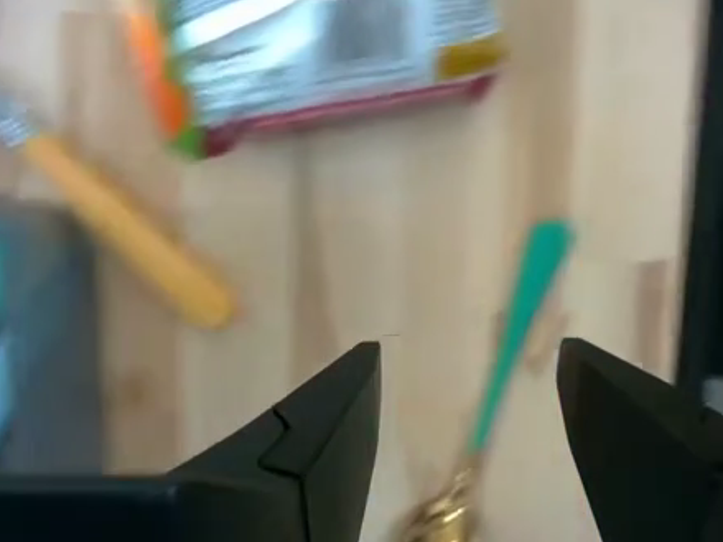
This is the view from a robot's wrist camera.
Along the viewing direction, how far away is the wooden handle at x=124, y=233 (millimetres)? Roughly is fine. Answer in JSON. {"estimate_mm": 218}
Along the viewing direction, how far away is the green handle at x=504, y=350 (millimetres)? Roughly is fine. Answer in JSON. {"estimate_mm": 243}
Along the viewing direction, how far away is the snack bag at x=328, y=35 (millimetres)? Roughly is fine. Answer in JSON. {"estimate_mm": 174}
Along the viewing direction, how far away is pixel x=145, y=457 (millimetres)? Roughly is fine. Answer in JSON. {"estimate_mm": 234}
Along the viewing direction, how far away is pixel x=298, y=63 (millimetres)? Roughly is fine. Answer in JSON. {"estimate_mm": 178}
